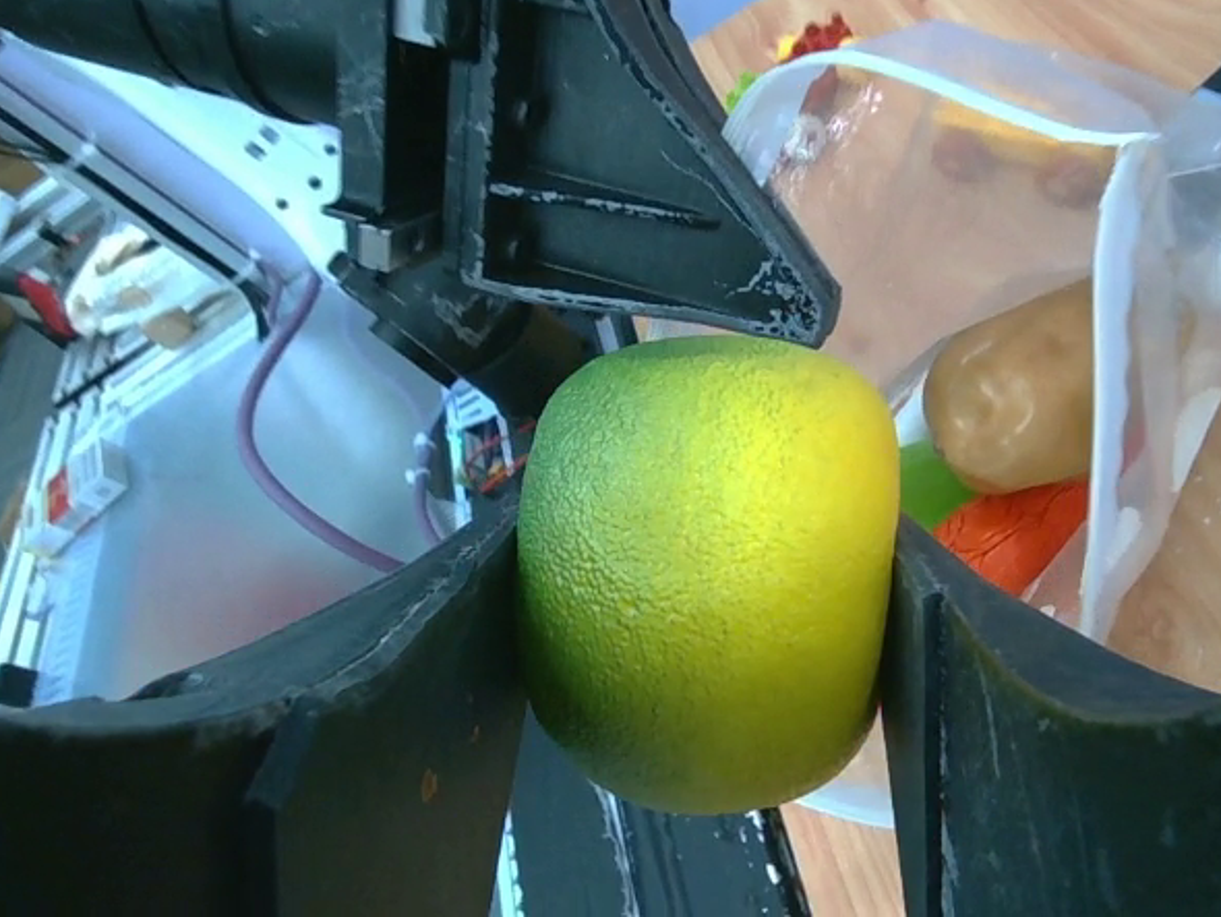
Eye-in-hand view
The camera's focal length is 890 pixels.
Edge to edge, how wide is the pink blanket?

No pink blanket in this image

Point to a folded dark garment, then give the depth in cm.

No folded dark garment visible

